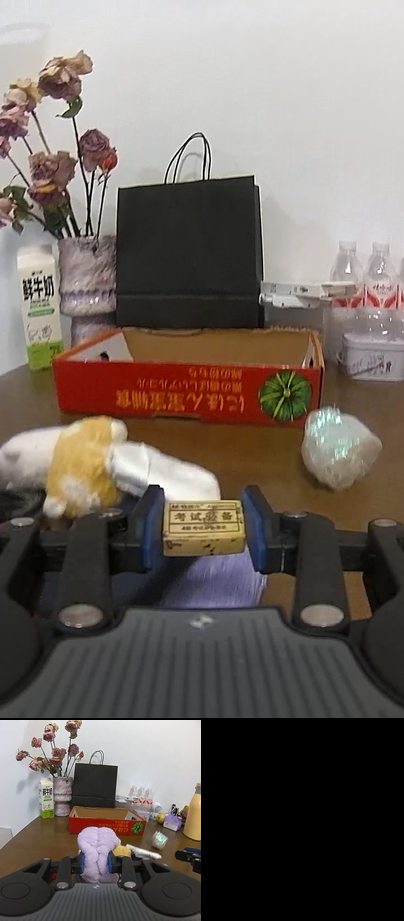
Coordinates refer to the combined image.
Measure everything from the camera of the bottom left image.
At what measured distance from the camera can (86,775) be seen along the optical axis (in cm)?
62.1

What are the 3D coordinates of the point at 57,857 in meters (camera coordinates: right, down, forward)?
(-0.120, 0.103, 0.294)

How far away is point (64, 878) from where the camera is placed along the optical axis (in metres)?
0.065

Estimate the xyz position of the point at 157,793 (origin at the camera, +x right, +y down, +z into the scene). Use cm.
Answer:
(44.4, -20.9, 80.2)

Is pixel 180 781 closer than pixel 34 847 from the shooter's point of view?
No

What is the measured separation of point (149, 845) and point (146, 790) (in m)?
0.512

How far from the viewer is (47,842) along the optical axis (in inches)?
14.36

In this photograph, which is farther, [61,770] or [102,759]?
[102,759]

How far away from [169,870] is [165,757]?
0.969 meters

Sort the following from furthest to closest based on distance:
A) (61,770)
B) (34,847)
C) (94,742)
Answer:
(94,742)
(61,770)
(34,847)

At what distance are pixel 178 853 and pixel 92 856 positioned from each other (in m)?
0.174

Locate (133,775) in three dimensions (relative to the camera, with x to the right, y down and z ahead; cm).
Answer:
(23.7, -31.8, 74.7)

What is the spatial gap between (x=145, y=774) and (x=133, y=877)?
0.835 m

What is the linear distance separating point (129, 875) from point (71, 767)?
2.495ft

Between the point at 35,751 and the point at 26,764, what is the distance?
0.395 feet

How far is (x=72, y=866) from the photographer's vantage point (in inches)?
3.72

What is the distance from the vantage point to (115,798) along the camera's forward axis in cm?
69.9

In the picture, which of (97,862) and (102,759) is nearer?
(97,862)

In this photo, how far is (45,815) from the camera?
1.977 ft

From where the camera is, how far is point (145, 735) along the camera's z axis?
653 mm

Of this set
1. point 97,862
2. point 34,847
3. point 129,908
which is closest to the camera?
point 129,908

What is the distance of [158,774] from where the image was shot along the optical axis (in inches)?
29.78

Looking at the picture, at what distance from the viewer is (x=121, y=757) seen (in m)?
0.701
